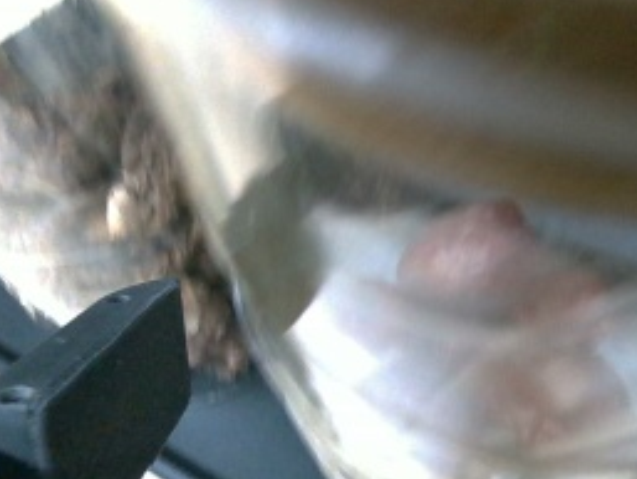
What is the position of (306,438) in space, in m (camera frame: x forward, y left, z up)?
(0.156, 0.003, -0.058)

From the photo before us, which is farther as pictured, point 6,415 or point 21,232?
point 21,232

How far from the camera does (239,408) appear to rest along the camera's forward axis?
0.166 m

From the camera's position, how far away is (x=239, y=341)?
6.36 inches

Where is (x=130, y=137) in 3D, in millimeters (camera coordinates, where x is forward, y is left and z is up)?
(120, 39, 21)

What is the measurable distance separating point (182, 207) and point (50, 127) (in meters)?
0.033

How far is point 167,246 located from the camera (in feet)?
0.349

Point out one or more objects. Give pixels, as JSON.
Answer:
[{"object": "glass", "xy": [556, 338]}]

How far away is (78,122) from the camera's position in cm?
11.8

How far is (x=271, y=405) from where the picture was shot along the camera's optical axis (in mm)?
165

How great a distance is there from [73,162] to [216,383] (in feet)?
0.261

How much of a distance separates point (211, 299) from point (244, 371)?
43 millimetres

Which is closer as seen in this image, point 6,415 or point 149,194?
point 6,415

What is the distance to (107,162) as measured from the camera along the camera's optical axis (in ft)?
0.391

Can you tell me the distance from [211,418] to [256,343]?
0.026 m

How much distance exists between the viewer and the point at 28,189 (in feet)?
0.391

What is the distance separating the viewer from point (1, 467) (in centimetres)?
5.7
